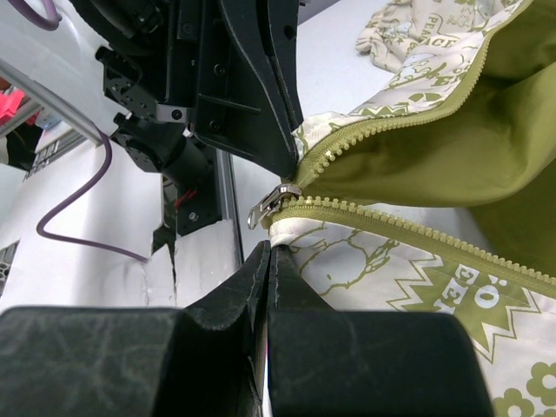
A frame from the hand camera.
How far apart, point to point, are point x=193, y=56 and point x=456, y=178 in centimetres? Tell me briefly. Around 17.6 cm, point to point.
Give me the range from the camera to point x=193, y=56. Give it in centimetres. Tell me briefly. Depth: 18.6 cm.
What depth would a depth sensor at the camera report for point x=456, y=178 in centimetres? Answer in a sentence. It's about 21.8 cm away.
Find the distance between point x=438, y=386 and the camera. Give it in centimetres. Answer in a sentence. I'd estimate 2.9 cm.
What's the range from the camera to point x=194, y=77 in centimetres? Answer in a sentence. I'd say 18.6 cm.
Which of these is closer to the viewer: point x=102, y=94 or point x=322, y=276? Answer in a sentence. Point x=322, y=276 is closer to the camera.
